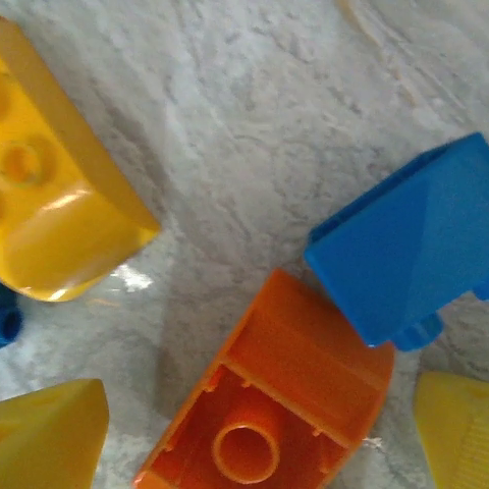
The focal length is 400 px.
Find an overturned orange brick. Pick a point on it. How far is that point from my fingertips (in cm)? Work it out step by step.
Where the fingertips would meet: pixel (261, 395), depth: about 9.3 cm
Overturned orange brick: pixel (276, 409), depth: about 8.2 cm
Ahead = object depth - fingertip depth = 8.2 - 9.3 = -1.1 cm
Right of the fingertips: about 0.3 cm
Down from the fingertips: about -0.1 cm
Straight-line distance = sqrt(ahead^2 + right^2 + down^2) = sqrt((-1.1)^2 + 0.3^2 + (-0.1)^2) = 1.1 cm
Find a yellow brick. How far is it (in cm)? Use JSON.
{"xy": [22, 195], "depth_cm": 8.1}
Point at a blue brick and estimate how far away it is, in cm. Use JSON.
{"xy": [429, 246], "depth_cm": 6.0}
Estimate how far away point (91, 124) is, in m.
0.098
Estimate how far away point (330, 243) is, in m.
0.062
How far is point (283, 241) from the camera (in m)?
0.094
